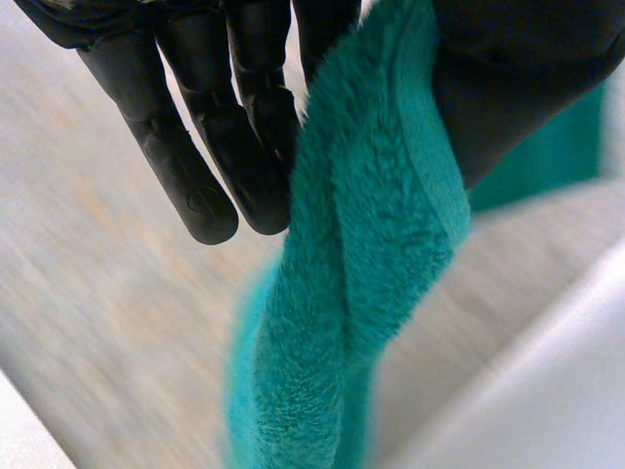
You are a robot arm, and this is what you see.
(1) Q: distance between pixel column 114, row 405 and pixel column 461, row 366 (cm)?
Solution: 52.2 centimeters
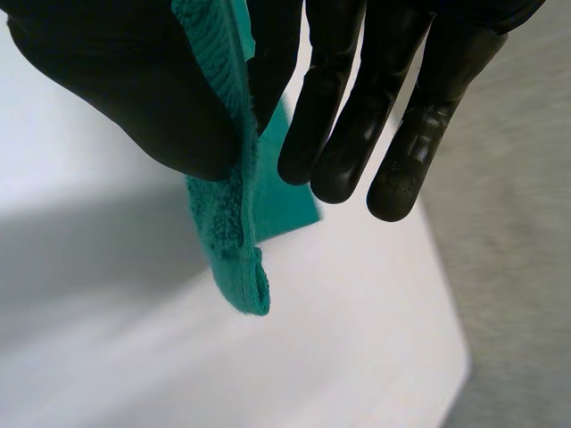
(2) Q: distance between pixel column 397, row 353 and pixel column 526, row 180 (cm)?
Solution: 37.3 centimeters
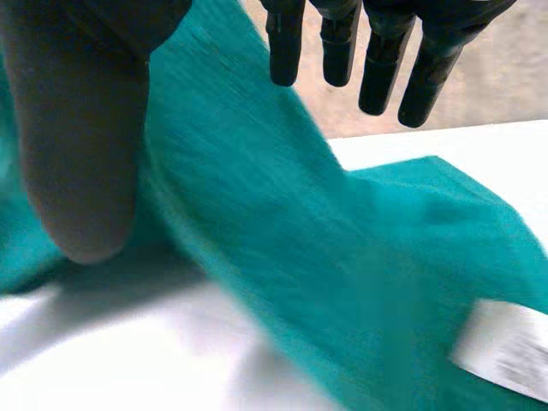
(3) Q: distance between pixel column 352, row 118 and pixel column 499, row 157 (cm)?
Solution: 30.5 centimeters
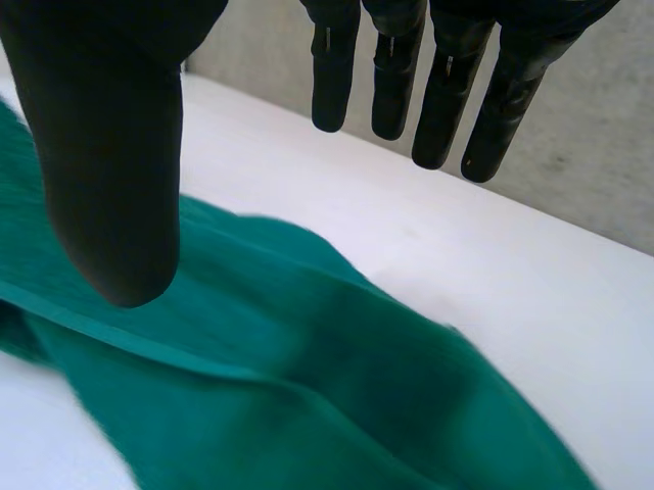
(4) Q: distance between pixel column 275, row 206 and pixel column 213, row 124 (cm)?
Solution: 26.9 centimeters
